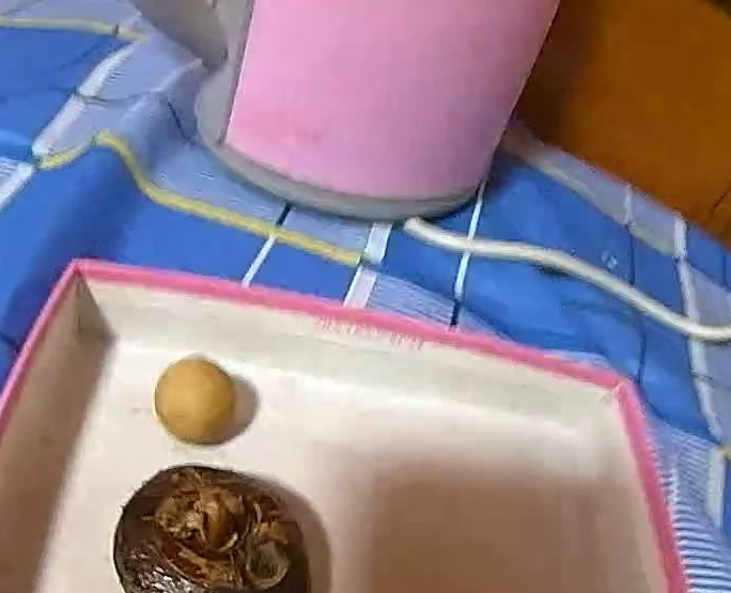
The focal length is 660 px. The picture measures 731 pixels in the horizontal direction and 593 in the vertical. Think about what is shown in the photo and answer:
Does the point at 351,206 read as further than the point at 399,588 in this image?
Yes

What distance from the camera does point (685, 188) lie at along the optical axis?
42.7cm

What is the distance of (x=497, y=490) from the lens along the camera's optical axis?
198 millimetres

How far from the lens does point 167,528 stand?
13.4cm

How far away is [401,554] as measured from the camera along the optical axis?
173 mm

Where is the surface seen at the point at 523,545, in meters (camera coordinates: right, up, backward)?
(0.048, -0.074, -0.186)

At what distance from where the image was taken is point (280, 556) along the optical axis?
141 mm

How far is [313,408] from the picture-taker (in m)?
0.20

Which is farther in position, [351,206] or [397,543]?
[351,206]

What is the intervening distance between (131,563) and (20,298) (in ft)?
0.36

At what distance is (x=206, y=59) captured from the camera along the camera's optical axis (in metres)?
0.25

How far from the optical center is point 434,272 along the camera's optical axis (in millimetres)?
272

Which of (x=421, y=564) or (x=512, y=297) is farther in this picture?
(x=512, y=297)

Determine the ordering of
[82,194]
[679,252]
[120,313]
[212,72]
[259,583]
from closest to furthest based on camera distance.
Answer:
1. [259,583]
2. [120,313]
3. [82,194]
4. [212,72]
5. [679,252]

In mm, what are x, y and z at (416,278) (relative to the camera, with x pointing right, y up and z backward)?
(20, 7, -264)

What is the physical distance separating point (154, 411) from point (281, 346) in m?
0.04

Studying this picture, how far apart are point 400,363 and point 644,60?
307 millimetres

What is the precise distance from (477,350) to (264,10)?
14.9cm

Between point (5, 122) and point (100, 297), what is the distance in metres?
0.15

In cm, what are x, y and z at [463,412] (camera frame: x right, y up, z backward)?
(3.2, -3.8, -21.4)

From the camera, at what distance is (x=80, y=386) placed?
18.2cm

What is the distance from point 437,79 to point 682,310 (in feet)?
0.61

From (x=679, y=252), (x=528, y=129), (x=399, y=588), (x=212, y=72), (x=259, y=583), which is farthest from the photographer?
(x=528, y=129)
